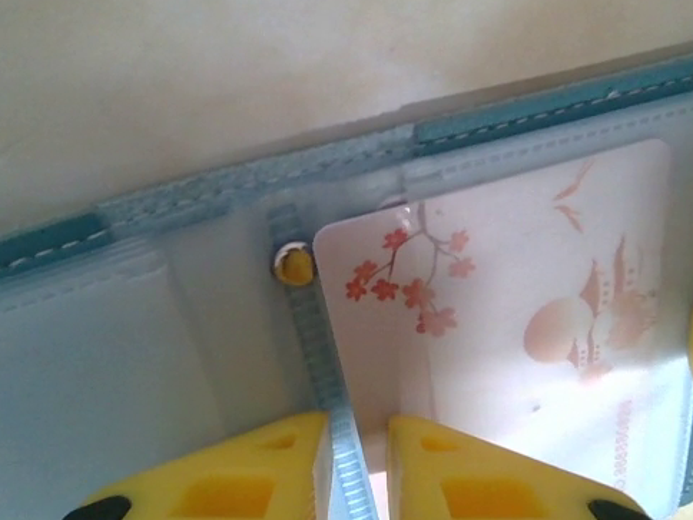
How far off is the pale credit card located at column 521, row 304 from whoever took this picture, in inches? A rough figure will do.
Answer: about 3 inches
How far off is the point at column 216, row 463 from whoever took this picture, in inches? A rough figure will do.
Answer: about 3 inches
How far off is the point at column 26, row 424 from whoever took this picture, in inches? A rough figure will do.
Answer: about 3 inches
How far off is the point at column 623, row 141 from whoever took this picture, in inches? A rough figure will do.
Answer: about 3 inches
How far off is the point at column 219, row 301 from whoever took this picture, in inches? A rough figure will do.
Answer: about 3 inches
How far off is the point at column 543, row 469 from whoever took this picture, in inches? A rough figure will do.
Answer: about 3 inches
